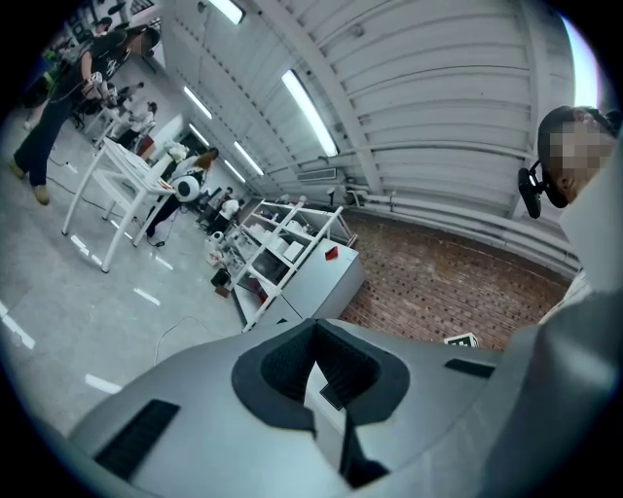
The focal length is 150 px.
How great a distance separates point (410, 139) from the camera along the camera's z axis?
1333mm

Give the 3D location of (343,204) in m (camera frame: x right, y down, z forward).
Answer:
(0.590, -0.861, 2.855)

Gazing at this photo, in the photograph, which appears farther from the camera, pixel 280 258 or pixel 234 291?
pixel 234 291

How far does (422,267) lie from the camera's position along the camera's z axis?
1.551m

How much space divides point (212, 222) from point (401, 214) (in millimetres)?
4990

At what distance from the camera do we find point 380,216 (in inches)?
94.05

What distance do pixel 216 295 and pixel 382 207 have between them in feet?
9.119

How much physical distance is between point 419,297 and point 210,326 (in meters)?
2.256

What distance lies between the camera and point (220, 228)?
424.1 centimetres

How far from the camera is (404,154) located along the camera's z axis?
155.4 centimetres

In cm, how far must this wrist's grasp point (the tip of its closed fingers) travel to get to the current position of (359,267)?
156.3

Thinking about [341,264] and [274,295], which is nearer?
[341,264]

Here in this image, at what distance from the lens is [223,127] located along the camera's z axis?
3.319 metres

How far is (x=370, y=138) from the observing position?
1.682m

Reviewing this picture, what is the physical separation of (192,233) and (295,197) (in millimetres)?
3094

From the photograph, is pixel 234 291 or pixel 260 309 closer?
pixel 260 309

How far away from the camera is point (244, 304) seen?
1.855 metres

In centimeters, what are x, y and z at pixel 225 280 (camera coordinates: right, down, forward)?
(-141.1, 53.2, 211.3)

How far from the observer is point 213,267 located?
8.214 feet

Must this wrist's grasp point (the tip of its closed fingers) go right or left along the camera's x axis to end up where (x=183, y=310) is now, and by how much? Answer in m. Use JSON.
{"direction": "left", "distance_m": 1.268}

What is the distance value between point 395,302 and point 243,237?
3.056 meters

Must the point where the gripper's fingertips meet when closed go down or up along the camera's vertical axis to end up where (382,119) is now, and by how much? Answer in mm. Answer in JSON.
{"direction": "up", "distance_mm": 1609}

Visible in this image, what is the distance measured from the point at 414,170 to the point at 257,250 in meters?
2.669

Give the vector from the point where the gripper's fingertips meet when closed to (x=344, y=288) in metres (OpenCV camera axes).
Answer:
(0.315, 0.384, 1.403)

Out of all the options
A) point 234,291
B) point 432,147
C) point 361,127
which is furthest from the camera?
point 234,291

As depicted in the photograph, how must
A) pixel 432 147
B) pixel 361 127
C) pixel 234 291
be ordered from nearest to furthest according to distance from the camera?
pixel 432 147 → pixel 361 127 → pixel 234 291

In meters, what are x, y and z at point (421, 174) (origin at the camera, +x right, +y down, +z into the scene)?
(1.463, -0.989, 1.605)
